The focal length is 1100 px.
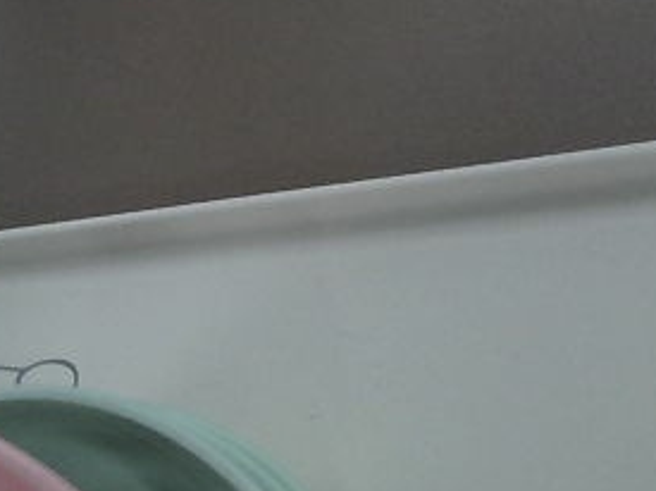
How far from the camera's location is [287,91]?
0.975 feet

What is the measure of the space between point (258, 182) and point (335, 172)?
0.021 m

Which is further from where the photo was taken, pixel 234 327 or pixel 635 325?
pixel 234 327

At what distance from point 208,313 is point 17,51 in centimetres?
10.3

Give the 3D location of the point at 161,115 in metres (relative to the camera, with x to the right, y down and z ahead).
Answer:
(-0.046, -0.036, 0.306)

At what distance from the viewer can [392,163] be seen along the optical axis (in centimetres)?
28.6

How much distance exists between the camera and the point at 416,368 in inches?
10.72

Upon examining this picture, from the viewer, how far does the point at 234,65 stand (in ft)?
0.993

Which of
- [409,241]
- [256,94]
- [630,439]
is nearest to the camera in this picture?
[630,439]

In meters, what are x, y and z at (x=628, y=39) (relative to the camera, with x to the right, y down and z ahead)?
(0.070, -0.049, 0.277)

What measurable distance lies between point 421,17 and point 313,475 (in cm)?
12.0

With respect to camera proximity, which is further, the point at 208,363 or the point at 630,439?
the point at 208,363

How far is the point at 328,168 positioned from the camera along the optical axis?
0.952 feet

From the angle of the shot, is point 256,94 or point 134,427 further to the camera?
point 256,94

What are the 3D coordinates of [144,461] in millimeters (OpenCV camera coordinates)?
(-44, 52, 263)

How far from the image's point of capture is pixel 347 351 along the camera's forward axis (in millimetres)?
277

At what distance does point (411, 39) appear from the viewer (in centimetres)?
29.1

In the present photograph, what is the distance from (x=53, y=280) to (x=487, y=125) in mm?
124

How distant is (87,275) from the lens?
11.81 inches

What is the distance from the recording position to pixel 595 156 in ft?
0.877

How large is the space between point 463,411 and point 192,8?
0.134 metres

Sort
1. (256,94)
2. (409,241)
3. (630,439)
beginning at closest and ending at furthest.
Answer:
(630,439) < (409,241) < (256,94)

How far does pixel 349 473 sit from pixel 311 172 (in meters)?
0.078
